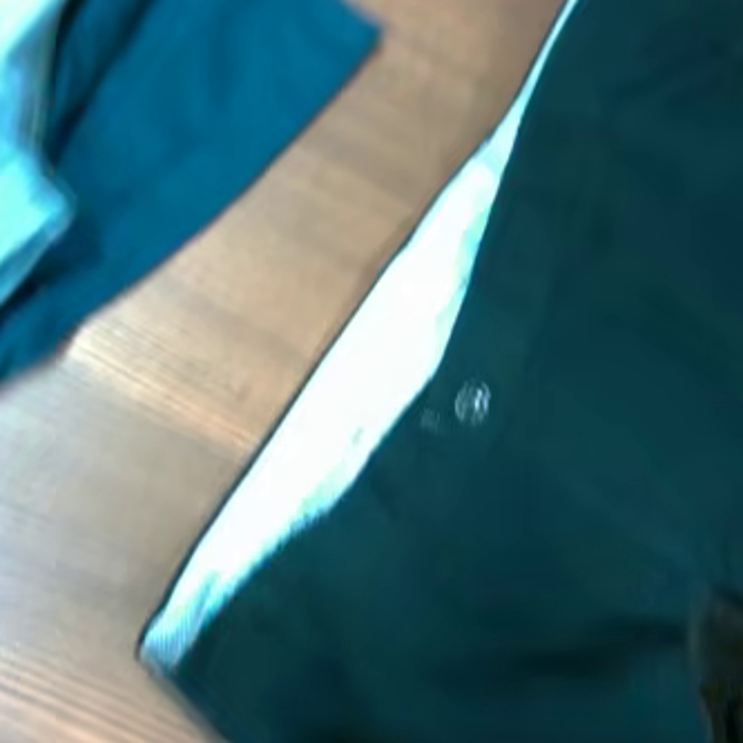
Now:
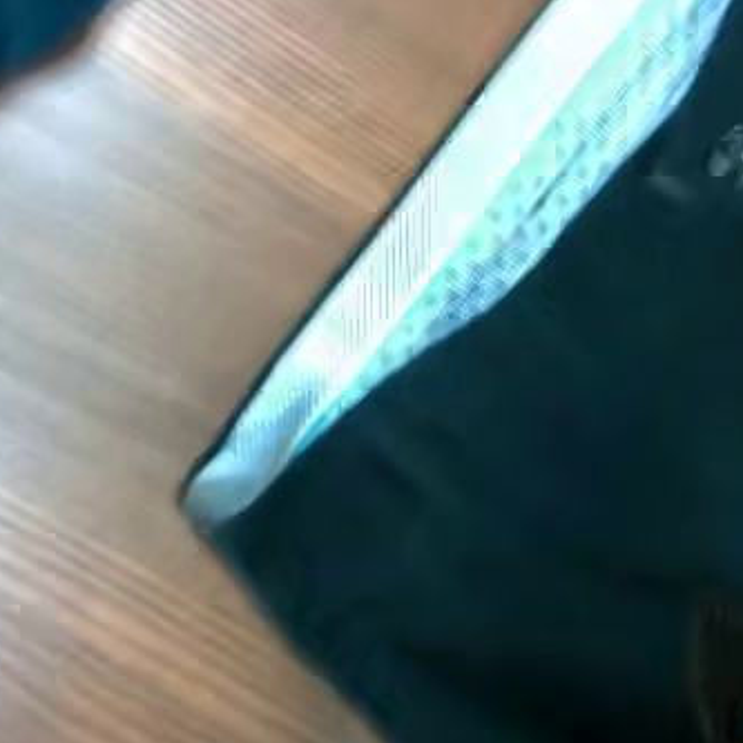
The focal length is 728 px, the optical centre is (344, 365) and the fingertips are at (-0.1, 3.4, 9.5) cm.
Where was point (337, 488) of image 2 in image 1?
[237, 636]
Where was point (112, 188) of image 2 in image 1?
[75, 447]
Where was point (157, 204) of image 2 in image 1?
[105, 456]
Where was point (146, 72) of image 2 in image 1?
[96, 374]
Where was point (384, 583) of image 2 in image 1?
[273, 694]
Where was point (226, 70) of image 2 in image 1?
[148, 369]
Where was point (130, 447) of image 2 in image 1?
[98, 620]
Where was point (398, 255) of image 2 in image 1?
[266, 477]
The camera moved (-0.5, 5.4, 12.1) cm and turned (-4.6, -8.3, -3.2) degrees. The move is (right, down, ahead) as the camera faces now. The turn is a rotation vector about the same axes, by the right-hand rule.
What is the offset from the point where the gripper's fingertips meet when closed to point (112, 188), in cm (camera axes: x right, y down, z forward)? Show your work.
Same point in image 1: (75, 447)
Lens distortion: small
Without the rotation = (75, 447) rotated by (4.6, 8.3, 3.2) degrees = (188, 374)
Parallax in y = 374 − 188 = 186 px
Pixels from centre = 374 − 365 = 9 px
Depth = (focal length × move down − pixels from centre × move ahead) ÷ parallax = (728 × 5.4 − 9 × 12.1) ÷ 186 = (3931.2 − 108.9) ÷ 186 = 3822.3 ÷ 186 = 20.6 cm
Right of the camera = (x − centre x) × depth ÷ focal length = (112 − 344) × 20.6 ÷ 728 = -6.6 cm
Down from the camera = (y − centre y) × depth ÷ focal length = (188 − 365) × 20.6 ÷ 728 = -5.0 cm
Offset = (right, down, depth) − fingertips = (-6.6, -5.0, 20.6) − (-0.1, 3.4, 9.5) = (-6.5, -8.4, 11.1) cm
Would the fingertips close on that exact spot? no
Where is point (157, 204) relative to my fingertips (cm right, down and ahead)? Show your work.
Same point in image 1: (105, 456)
Lens distortion: small
Without the rotation = (105, 456) rotated by (4.6, 8.3, 3.2) degrees = (215, 385)
Parallax in y = 385 − 204 = 181 px
Pixels from centre = 385 − 365 = 20 px
Depth = (focal length × move down − pixels from centre × move ahead) ÷ parallax = (728 × 5.4 − 20 × 12.1) ÷ 181 = (3931.2 − 242) ÷ 181 = 3689.2 ÷ 181 = 20.4 cm
Right of the camera = (x − centre x) × depth ÷ focal length = (157 − 344) × 20.4 ÷ 728 = -5.2 cm
Down from the camera = (y − centre y) × depth ÷ focal length = (204 − 365) × 20.4 ÷ 728 = -4.5 cm
Offset = (right, down, depth) − fingertips = (-5.2, -4.5, 20.4) − (-0.1, 3.4, 9.5) = (-5.1, -7.9, 10.9) cm
Would the fingertips close on that exact spot? no
